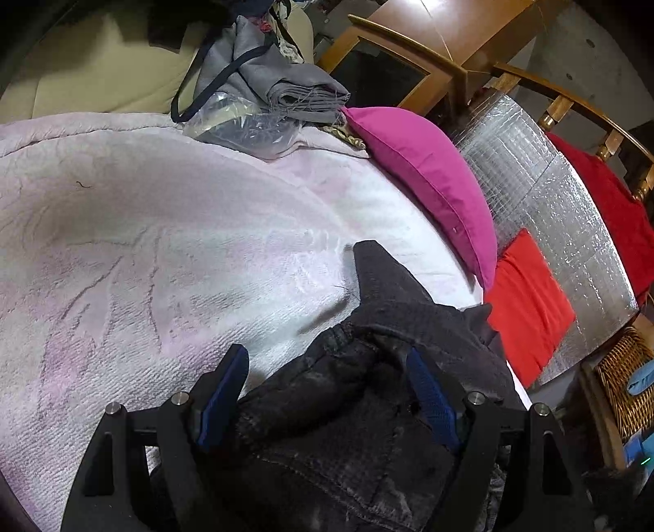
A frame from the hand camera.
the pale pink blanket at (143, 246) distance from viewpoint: 131 millimeters
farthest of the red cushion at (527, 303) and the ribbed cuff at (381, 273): the red cushion
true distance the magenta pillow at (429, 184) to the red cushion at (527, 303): 522 millimeters
